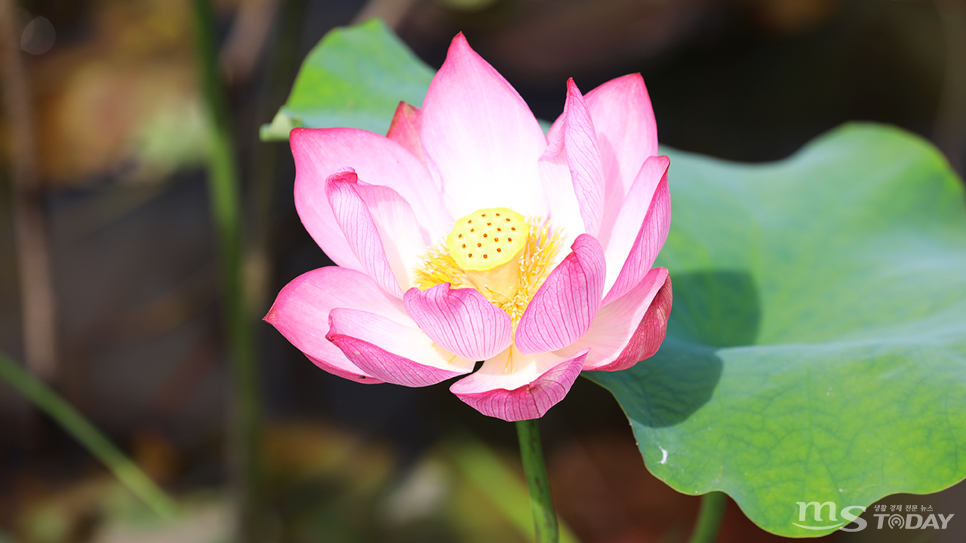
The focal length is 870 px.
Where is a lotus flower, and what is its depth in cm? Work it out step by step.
Position in the image: (485, 243)
Opposite edges: (279, 295), (668, 205)
Size in the image = sqrt((668 - 279)^2 + (295 - 205)^2) = 399 px
True size ≈ 16.2 cm
Depth = focal length * true size / size in the image = 870 * 16.2 / 399 = 35.3 cm
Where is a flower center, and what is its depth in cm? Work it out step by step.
Position in the image: (493, 258)
Opposite edges: (414, 271), (559, 250)
Size in the image = sqrt((559 - 414)^2 + (271 - 250)^2) = 147 px
True size ≈ 6.3 cm
Depth = focal length * true size / size in the image = 870 * 6.3 / 147 = 37.3 cm
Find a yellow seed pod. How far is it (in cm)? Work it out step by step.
Position in the image: (487, 239)
Opposite edges: (449, 253), (527, 224)
Size in the image = sqrt((527 - 449)^2 + (253 - 224)^2) = 83 px
True size ≈ 3.5 cm
Depth = focal length * true size / size in the image = 870 * 3.5 / 83 = 36.7 cm
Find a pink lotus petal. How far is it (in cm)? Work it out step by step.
Position in the image: (482, 138)
Opposite edges: (449, 47), (517, 212)
Size in the image = sqrt((517 - 449)^2 + (212 - 47)^2) = 178 px
True size ≈ 7.8 cm
Depth = focal length * true size / size in the image = 870 * 7.8 / 178 = 38.1 cm
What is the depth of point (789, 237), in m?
0.522
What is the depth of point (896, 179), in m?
0.566
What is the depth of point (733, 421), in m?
0.365
